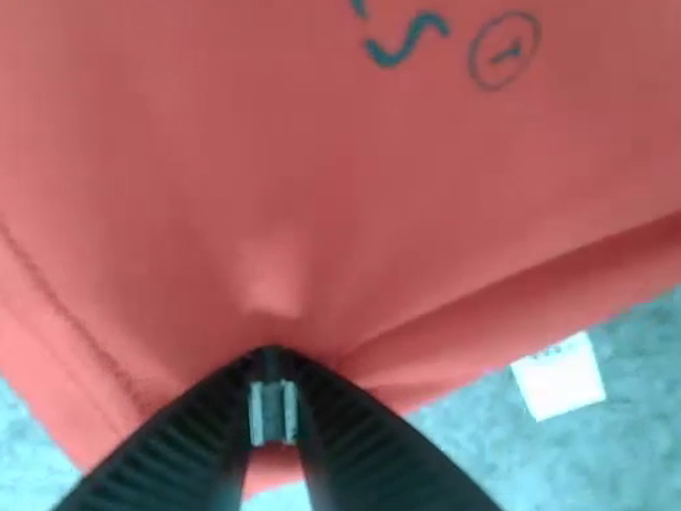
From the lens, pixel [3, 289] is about 0.104m away.
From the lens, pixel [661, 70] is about 0.111m away.
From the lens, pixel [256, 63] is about 0.097m away.
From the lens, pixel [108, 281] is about 0.108m away.
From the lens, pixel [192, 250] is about 0.110m away.
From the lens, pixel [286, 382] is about 0.114m away.
